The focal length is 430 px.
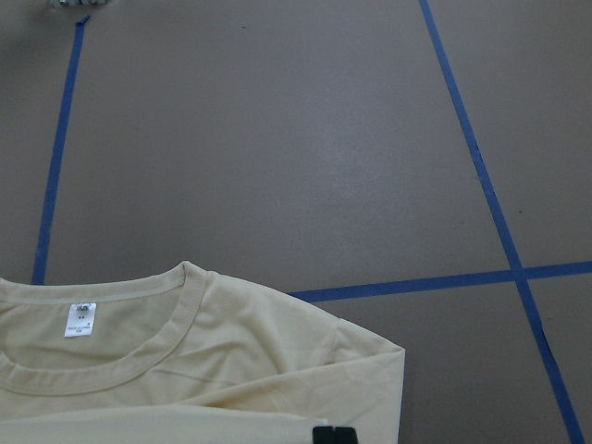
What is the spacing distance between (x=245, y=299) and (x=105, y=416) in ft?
0.407

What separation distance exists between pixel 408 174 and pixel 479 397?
19.4cm

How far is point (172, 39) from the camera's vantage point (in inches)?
18.75

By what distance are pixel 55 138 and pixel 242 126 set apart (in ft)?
0.594

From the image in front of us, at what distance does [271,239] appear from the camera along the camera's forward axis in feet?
1.204

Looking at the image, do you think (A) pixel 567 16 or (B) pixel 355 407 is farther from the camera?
(A) pixel 567 16

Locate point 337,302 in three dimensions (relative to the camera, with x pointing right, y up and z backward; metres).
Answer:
(0.032, -0.066, -0.343)

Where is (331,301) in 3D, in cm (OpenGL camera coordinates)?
(2.8, -6.5, -34.4)

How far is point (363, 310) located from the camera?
340 mm

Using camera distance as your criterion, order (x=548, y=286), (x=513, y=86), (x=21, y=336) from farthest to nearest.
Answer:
1. (x=513, y=86)
2. (x=548, y=286)
3. (x=21, y=336)

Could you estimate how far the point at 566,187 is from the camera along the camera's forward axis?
1.283 feet

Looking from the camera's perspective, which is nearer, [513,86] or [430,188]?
[430,188]

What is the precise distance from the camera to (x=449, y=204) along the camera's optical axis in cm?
38.2

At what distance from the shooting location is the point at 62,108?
1.413 feet

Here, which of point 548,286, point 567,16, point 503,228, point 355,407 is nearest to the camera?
point 355,407

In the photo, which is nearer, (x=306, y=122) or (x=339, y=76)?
(x=306, y=122)

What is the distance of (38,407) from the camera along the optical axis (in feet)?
0.993

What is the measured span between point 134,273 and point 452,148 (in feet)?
1.017

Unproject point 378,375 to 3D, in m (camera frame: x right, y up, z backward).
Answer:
(0.060, -0.113, -0.312)

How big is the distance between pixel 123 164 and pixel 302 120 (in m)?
0.176

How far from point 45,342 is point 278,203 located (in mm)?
214

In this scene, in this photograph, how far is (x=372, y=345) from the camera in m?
0.326

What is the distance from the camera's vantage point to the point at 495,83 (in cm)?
44.8
